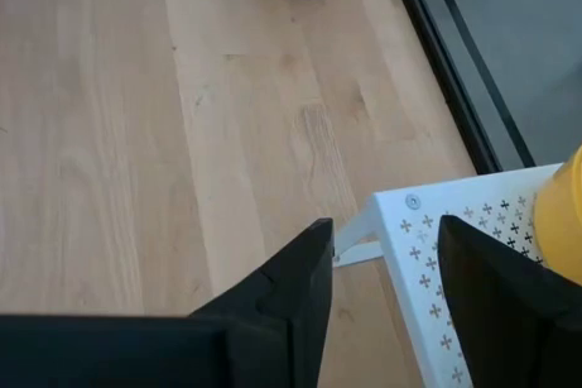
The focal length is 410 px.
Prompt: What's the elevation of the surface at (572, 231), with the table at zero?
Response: 6.8 inches

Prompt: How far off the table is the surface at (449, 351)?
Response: 5.4 inches

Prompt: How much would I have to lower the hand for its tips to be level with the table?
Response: 9.4 inches

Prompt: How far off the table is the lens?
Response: 13.1 inches

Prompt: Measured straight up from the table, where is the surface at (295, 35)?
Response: 0.0 inches

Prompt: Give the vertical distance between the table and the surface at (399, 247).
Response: 5.4 inches

